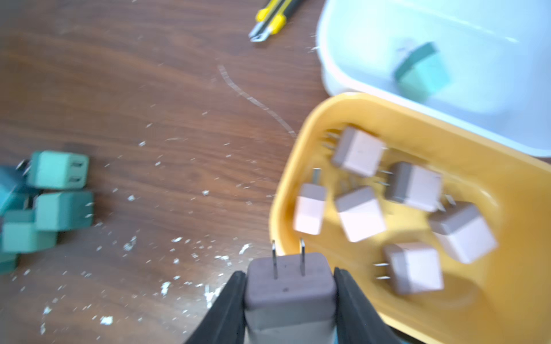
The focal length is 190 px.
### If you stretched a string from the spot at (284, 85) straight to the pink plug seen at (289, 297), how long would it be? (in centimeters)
24.5 cm

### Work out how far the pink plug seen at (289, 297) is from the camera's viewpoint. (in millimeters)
75 mm

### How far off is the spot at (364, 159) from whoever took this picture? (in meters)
0.211 m

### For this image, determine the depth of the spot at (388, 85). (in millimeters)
244 mm

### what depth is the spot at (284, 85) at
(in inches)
10.3 in

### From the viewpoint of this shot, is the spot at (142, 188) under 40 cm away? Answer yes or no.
yes

